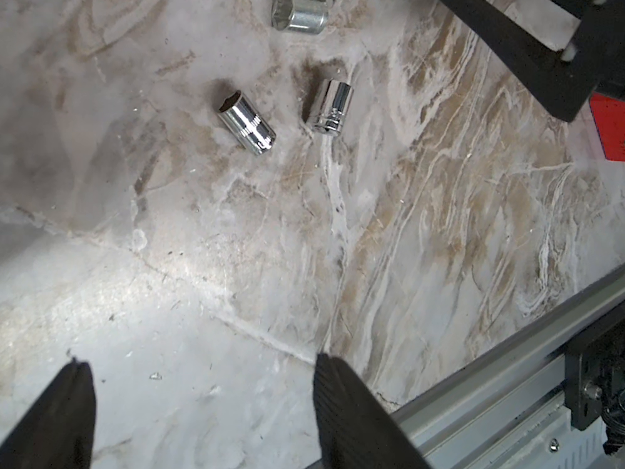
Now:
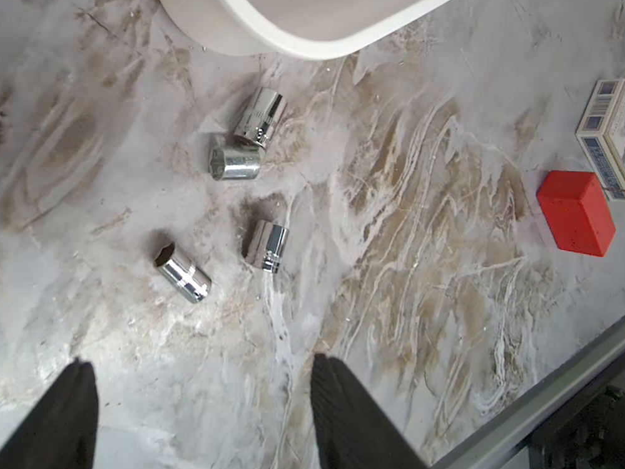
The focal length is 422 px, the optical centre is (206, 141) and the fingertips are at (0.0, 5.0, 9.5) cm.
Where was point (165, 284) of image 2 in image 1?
[227, 138]
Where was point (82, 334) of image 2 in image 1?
[147, 178]
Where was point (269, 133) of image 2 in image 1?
out of view
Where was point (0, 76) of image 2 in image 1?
out of view
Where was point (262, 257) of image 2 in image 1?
[326, 116]
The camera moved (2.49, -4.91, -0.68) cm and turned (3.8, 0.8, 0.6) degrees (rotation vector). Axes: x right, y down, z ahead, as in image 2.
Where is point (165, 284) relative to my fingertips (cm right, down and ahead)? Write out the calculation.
In image 1: (227, 138)
Lens distortion: small, but non-square pixels can throw off triangulation
Depth by eye ~ 19.0 cm
Right of the camera ~ -1.8 cm
Down from the camera ~ 6.0 cm
Offset = (right, down, depth) - fingertips = (-1.8, 6.0, 19.0) - (0.0, 5.0, 9.5) = (-1.8, 1.0, 9.5) cm
Between the fingers? no
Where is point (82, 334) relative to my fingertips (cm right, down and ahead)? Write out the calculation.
In image 1: (147, 178)
Lens distortion: small, but non-square pixels can throw off triangulation
Depth by eye ~ 17.4 cm
Right of the camera ~ -5.1 cm
Down from the camera ~ 7.4 cm
Offset = (right, down, depth) - fingertips = (-5.1, 7.4, 17.4) - (0.0, 5.0, 9.5) = (-5.1, 2.4, 7.9) cm
Between the fingers? no
